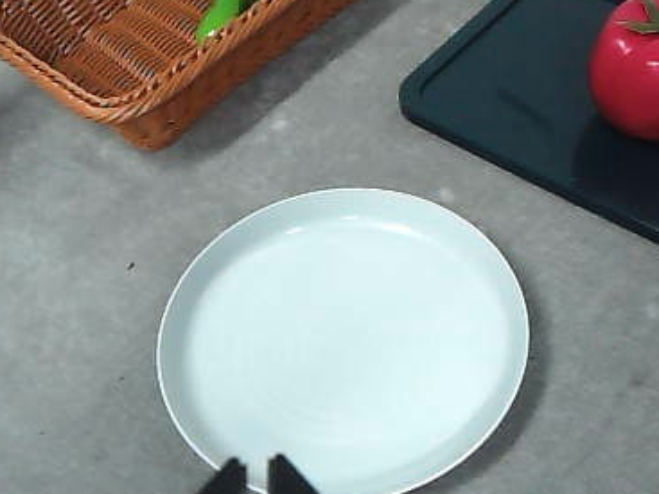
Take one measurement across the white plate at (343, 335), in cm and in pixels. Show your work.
Physical size ≈ 18.3 cm
Edge pixels: (164, 314), (522, 374)
Size in pixels = √((522 − 164)² + (374 − 314)²) = 363 px
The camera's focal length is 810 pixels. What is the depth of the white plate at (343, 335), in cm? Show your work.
Depth = focal length × physical size ÷ size in pixels = 810 × 18.3 ÷ 363 = 40.8 cm
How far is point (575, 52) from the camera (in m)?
0.498
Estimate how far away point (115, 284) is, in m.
0.473
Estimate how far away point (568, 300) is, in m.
0.405
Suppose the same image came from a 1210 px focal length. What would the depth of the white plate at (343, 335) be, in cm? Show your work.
Depth = focal length × physical size ÷ size in pixels = 1210 × 18.3 ÷ 363 = 61.0 cm
